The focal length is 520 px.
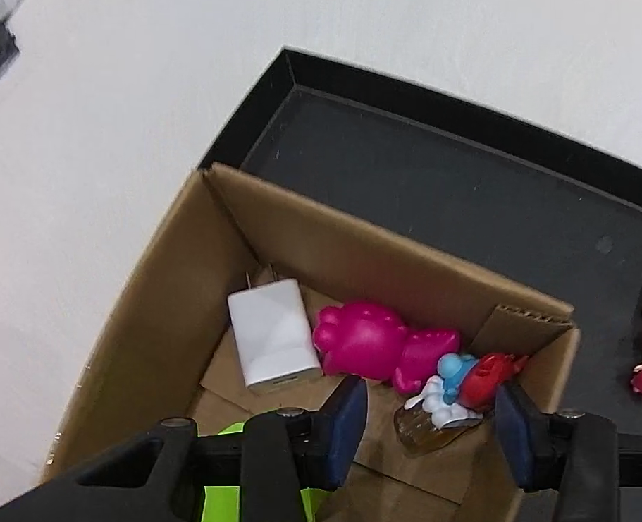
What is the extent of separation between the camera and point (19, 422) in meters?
0.296

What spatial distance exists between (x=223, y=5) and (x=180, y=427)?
0.366 meters

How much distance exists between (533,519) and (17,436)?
0.315 metres

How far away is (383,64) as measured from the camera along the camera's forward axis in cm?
32.8

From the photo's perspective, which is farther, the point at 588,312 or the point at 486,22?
the point at 486,22

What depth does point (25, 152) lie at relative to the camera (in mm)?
370

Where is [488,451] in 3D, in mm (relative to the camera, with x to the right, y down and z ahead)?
(71, 85, 212)

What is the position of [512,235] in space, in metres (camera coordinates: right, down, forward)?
(0.104, -0.014, 0.274)

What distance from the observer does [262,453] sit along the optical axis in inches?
3.27

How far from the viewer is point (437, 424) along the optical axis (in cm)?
20.6

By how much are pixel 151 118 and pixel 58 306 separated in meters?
0.142

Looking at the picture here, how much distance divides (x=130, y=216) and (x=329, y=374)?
173 mm

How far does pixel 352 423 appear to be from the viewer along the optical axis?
0.115 m

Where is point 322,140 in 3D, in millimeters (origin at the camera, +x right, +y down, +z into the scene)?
(0, -73, 316)

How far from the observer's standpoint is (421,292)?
201 mm

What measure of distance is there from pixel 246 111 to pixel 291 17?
0.105m

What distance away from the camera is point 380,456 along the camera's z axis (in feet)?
0.777

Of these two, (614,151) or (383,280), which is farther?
(614,151)

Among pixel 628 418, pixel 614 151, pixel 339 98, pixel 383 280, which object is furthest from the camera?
pixel 339 98

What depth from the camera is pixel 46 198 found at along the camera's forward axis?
1.142 ft

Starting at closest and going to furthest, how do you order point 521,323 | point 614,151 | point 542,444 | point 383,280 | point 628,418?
1. point 542,444
2. point 521,323
3. point 383,280
4. point 628,418
5. point 614,151

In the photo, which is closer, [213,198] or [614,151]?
[213,198]

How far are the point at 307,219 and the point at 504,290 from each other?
0.077m
